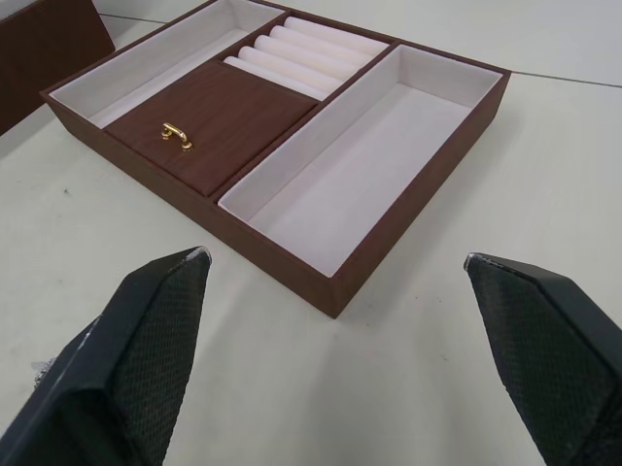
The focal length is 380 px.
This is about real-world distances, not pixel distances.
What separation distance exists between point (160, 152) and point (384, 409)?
14.6cm

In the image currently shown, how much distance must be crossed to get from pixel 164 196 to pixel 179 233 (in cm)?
2.3

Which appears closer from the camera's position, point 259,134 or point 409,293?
point 409,293

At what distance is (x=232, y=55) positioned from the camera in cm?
24.0

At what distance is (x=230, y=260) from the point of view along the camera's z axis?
17.0 centimetres

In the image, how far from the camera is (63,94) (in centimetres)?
21.9

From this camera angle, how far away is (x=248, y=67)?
0.729ft

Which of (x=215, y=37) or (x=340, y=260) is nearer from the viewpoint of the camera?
(x=340, y=260)

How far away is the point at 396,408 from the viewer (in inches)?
5.09

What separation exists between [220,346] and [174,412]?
0.237 ft

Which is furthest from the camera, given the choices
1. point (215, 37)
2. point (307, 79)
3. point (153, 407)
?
point (215, 37)

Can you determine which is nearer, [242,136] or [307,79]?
[242,136]

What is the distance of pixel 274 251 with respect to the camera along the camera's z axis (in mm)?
144

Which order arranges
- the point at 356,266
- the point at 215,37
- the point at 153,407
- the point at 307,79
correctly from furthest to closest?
the point at 215,37, the point at 307,79, the point at 356,266, the point at 153,407

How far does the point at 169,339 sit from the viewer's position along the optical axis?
0.07 m

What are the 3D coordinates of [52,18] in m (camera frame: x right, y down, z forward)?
(-0.170, -0.139, 0.248)

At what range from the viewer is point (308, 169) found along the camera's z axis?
0.20 m

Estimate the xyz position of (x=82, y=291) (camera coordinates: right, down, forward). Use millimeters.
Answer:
(-101, 27, 166)

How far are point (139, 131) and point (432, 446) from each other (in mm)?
187

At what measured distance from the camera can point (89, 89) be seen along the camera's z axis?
0.752 feet

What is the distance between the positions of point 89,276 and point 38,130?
133mm

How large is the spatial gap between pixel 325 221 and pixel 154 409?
0.12 m

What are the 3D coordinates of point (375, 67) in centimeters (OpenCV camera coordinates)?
(3.6, -9.1, 21.1)
